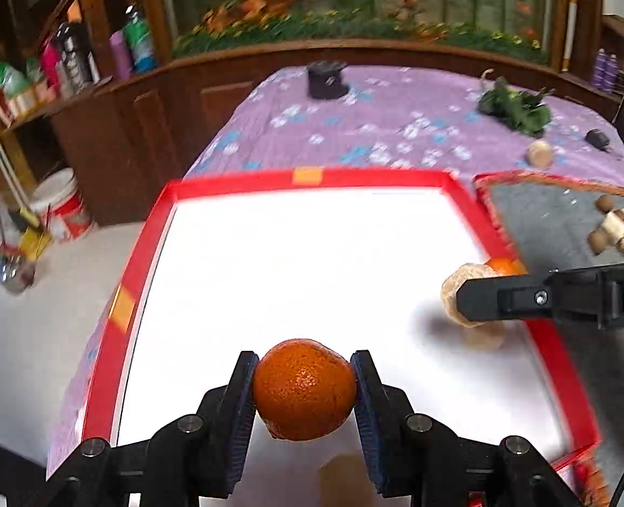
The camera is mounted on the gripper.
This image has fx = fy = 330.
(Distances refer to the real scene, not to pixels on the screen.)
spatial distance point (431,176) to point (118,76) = 58 in
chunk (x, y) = (462,279)
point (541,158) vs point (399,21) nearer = Point (541,158)
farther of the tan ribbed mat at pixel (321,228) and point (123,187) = Tan ribbed mat not found
